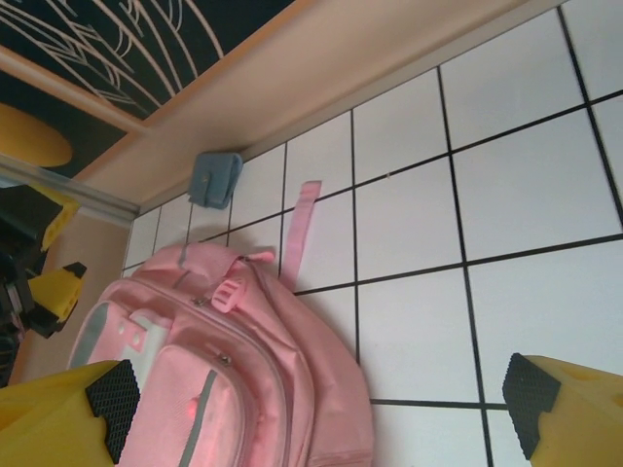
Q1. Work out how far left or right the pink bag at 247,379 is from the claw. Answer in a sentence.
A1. Measured left/right from the fingertips, the pink bag at 247,379 sits 5.4 centimetres left.

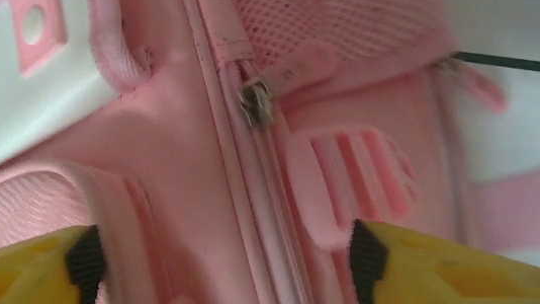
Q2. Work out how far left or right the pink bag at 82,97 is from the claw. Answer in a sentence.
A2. Measured left/right from the fingertips, the pink bag at 82,97 sits 4.6 centimetres left.

